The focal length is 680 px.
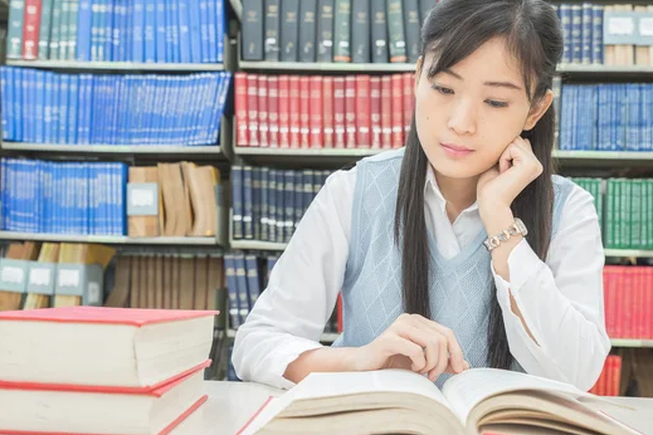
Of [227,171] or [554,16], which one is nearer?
[554,16]

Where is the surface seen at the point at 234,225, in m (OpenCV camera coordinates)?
(-0.37, 0.03, 2.69)

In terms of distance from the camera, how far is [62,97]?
2.75 m

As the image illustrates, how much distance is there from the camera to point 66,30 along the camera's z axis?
2.78m

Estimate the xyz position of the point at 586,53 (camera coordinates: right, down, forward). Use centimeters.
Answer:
(103, -65, 269)

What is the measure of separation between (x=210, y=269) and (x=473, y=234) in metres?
1.81

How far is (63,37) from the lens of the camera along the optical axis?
110 inches

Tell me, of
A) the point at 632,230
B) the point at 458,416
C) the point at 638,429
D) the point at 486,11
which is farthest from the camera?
the point at 632,230

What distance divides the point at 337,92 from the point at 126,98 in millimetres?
861

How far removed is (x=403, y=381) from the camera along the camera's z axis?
65 centimetres

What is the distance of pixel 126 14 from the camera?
2790mm

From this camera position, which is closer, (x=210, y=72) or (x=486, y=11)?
(x=486, y=11)

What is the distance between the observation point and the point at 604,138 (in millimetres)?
2651

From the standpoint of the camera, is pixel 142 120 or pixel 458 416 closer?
pixel 458 416

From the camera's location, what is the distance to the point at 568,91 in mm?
2668

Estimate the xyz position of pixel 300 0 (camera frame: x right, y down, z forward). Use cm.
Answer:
(-11, -88, 274)

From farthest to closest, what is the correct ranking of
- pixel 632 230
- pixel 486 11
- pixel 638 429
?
pixel 632 230 > pixel 486 11 > pixel 638 429

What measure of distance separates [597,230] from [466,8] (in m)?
0.45

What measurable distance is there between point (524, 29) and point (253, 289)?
184cm

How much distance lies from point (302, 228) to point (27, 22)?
2112 mm

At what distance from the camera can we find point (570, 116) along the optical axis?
2.67 metres

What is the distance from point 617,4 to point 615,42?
295mm

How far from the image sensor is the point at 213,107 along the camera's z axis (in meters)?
2.70
